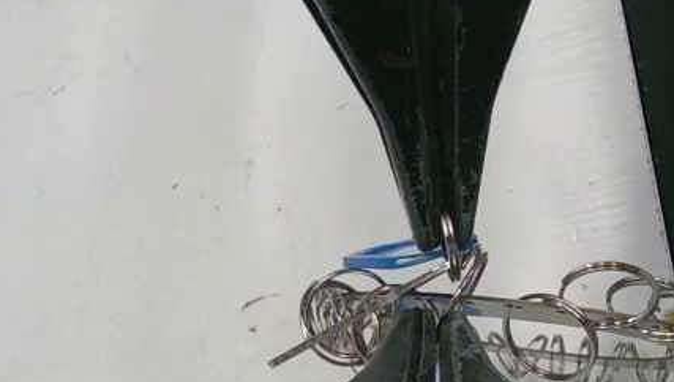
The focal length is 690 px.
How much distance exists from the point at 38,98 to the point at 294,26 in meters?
0.232

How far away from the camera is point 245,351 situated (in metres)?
0.399

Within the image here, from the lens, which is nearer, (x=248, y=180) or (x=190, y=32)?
(x=248, y=180)

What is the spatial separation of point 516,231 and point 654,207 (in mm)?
68

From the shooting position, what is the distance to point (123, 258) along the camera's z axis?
472mm

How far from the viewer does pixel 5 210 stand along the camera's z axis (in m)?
0.550

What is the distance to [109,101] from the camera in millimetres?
531

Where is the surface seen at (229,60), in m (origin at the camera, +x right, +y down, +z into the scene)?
(-0.069, -0.086, 0.482)

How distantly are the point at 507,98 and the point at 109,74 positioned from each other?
1.024 ft

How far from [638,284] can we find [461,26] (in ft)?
0.753

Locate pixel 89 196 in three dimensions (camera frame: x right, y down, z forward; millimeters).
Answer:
(-169, 5, 508)

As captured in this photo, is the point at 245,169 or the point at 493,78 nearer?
the point at 493,78

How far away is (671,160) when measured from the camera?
30.9 centimetres

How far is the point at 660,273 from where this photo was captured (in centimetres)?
29.3

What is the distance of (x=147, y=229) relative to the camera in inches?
18.47

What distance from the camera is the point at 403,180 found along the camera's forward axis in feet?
0.408

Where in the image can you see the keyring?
(589, 329)

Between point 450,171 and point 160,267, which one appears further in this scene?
point 160,267
